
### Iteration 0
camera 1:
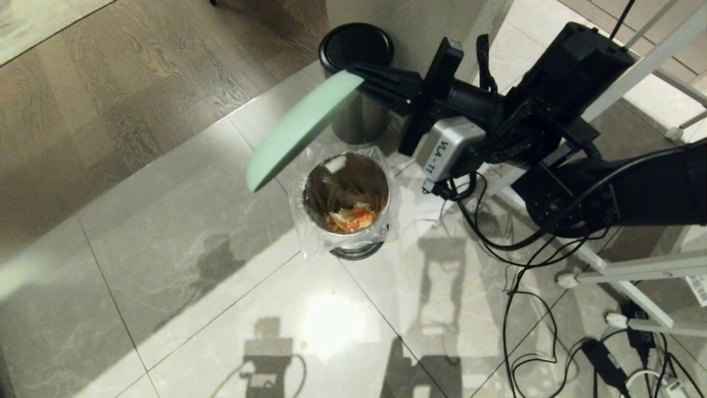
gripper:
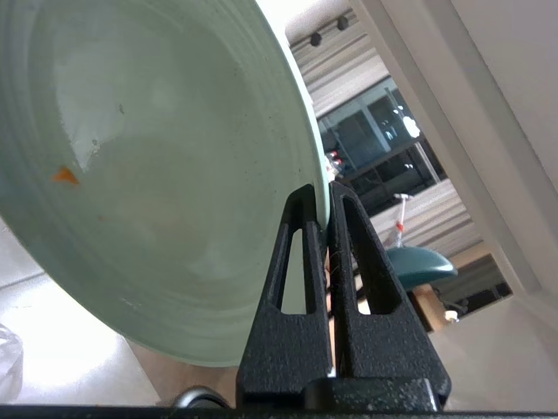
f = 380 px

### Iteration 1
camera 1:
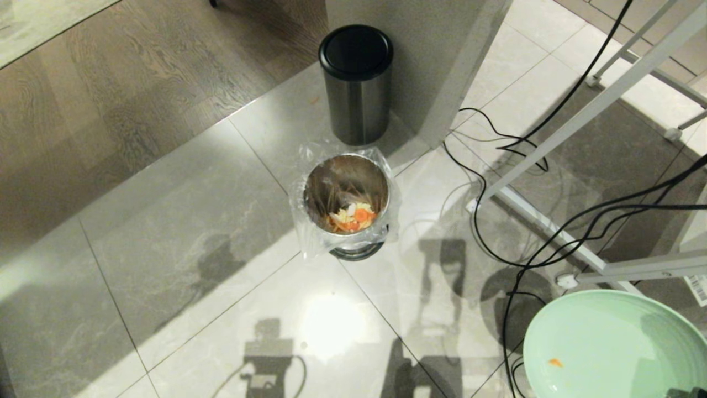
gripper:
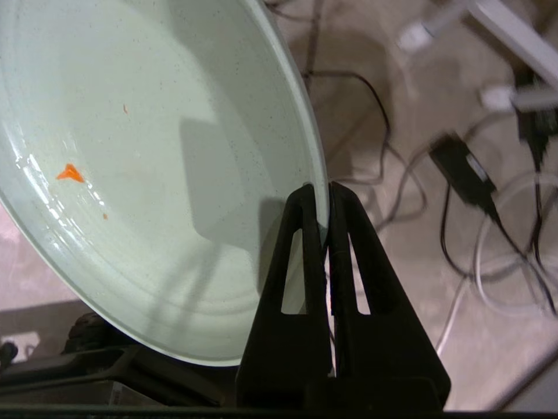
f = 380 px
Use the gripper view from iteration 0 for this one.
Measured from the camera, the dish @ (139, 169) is 0.167m away.
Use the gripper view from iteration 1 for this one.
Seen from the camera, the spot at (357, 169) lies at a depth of 0.612m.
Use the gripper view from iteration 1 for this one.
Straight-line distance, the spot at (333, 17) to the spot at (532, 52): 0.280m.
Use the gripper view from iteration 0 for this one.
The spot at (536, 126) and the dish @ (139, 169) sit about 0.351m from each other.
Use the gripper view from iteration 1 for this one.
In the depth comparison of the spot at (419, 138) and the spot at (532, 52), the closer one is the spot at (532, 52).
